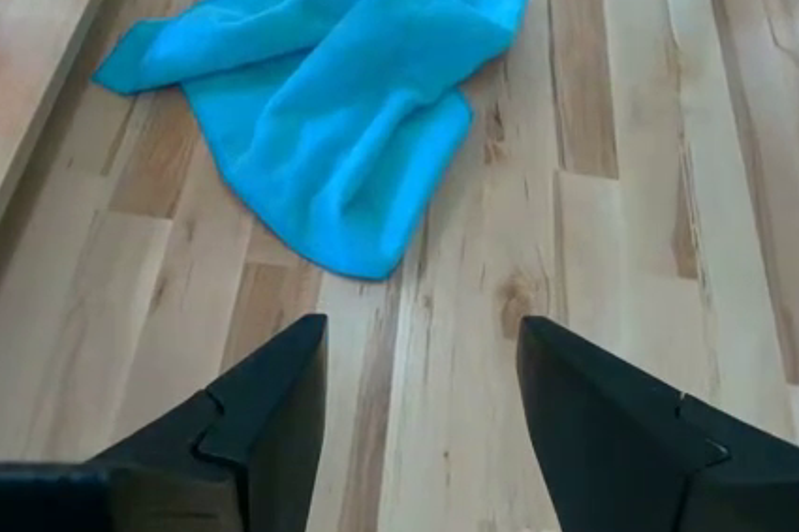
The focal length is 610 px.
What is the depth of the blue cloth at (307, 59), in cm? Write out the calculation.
Physical size ≈ 19.4 cm
Endpoints: (199, 3), (461, 140)
Apparent size = √((461 - 199)² + (140 - 3)²) = 296 px
Depth = focal length × physical size / apparent size = 610 × 19.4 / 296 = 40.0 cm
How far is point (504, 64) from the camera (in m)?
0.427
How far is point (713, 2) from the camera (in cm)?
48.1
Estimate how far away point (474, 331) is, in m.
0.336
